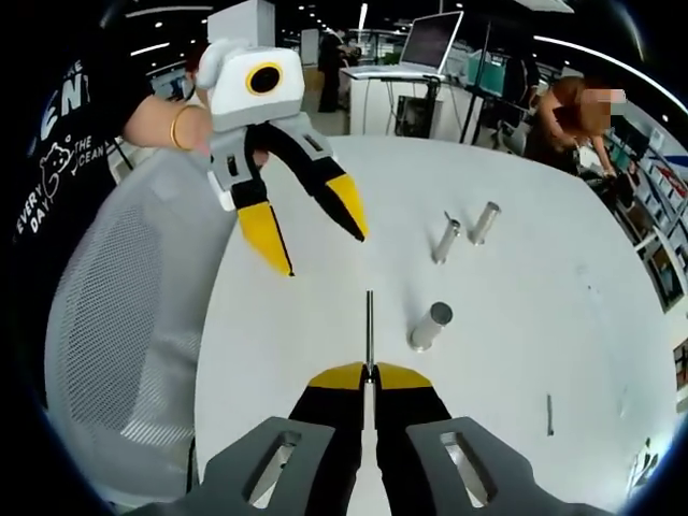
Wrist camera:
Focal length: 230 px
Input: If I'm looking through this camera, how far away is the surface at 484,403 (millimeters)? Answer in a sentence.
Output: In this image, the depth of the surface at 484,403 is roughly 162 millimeters.
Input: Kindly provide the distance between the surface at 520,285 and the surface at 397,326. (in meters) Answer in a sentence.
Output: A straight line from the surface at 520,285 to the surface at 397,326 would be 0.183 meters long.
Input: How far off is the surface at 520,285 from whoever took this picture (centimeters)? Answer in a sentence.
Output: The distance from the camera to the surface at 520,285 is 24.6 centimeters.
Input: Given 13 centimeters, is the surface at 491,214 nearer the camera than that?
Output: Nope.
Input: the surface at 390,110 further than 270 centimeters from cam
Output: Nope.
